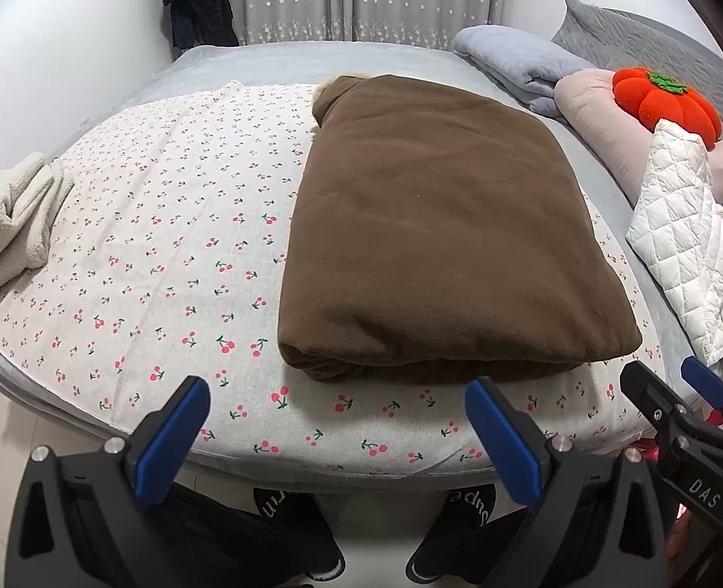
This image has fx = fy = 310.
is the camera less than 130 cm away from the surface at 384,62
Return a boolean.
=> True
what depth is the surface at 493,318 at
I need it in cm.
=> Roughly 14.9 cm.
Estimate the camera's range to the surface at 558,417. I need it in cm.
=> Roughly 17.0 cm.
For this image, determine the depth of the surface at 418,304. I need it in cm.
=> Roughly 14.8 cm.
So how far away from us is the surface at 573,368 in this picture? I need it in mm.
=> Roughly 187 mm.
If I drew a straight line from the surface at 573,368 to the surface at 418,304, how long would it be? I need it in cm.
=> Roughly 14.9 cm.
